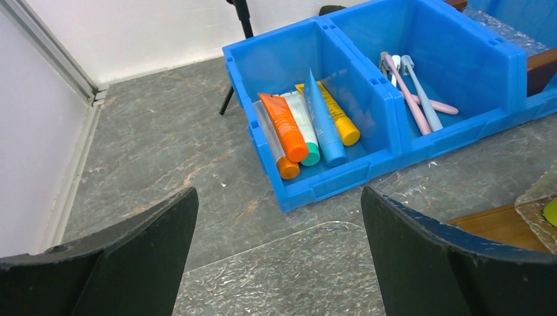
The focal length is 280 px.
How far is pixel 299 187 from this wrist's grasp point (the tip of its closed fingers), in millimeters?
169

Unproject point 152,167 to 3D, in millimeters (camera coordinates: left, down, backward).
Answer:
(204, 13, -440)

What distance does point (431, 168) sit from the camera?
0.369 m

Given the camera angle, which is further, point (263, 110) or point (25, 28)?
point (25, 28)

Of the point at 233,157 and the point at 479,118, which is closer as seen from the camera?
the point at 479,118

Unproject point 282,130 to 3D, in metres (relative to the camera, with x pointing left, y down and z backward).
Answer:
(0.000, -0.036, -0.368)

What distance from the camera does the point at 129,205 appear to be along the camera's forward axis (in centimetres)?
40.3

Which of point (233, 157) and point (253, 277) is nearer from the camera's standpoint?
point (253, 277)

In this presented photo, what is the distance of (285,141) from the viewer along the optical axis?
356 mm

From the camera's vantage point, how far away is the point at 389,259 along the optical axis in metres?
0.111

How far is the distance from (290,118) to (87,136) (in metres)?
0.394

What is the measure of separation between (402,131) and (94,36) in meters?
0.597

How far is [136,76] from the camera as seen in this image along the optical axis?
2.049ft

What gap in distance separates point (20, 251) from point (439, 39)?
0.674m

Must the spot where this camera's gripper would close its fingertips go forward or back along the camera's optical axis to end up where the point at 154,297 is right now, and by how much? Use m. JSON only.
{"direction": "back", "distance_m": 0.051}

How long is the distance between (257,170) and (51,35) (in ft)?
1.611

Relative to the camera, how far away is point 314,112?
1.315 ft

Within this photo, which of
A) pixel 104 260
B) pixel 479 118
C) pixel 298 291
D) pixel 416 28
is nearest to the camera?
pixel 104 260

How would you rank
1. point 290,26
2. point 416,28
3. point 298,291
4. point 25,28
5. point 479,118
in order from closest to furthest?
point 298,291, point 479,118, point 290,26, point 416,28, point 25,28

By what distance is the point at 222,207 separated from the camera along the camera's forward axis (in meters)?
0.380

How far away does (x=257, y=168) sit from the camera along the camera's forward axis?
410 millimetres

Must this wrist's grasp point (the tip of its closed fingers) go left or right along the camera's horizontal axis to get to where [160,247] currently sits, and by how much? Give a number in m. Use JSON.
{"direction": "left", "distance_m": 0.043}

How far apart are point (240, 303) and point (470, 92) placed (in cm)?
39.2

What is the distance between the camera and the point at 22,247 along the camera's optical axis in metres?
0.414

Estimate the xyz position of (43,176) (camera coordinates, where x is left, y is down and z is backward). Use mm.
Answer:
(404, 30, -474)

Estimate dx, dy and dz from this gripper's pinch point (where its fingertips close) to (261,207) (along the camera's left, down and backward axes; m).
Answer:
(0.027, 0.045, -0.222)

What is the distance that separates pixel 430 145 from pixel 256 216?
0.742 feet
